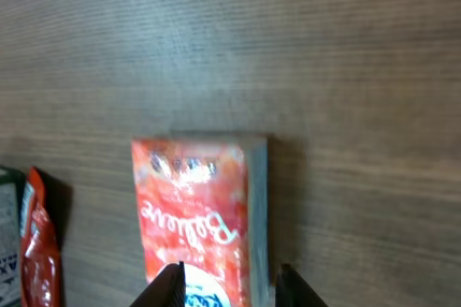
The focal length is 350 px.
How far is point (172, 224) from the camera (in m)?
0.132
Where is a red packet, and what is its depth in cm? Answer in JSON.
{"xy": [201, 176], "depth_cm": 12.2}
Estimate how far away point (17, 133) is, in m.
0.219
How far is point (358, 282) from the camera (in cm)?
13.9
